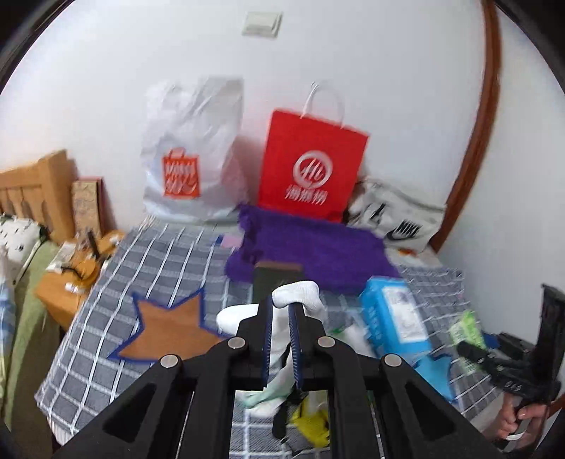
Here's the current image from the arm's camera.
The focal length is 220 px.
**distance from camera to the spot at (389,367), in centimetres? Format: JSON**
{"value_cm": 6}

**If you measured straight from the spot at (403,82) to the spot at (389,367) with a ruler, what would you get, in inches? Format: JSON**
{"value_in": 28}

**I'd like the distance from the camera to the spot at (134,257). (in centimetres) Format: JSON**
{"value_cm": 35}

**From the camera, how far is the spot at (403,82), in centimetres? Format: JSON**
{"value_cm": 42}

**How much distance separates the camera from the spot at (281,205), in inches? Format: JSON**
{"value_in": 21}

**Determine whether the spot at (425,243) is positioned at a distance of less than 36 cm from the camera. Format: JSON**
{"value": false}

